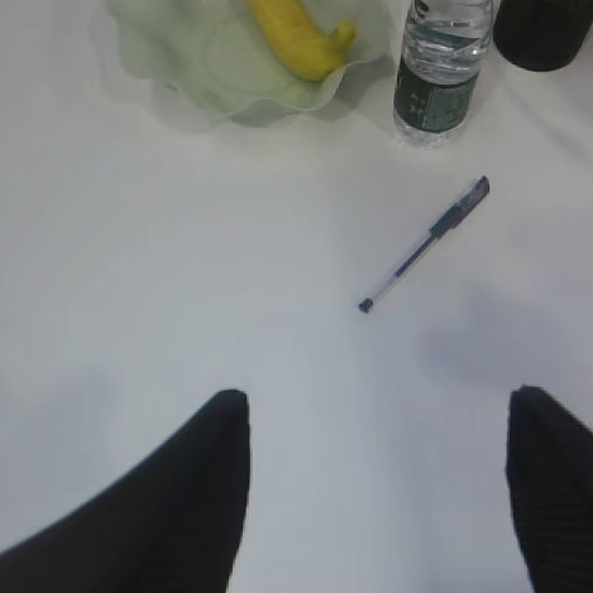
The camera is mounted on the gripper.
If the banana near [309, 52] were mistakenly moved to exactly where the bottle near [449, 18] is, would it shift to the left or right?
Right

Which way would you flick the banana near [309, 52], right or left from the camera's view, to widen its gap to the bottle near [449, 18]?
Left

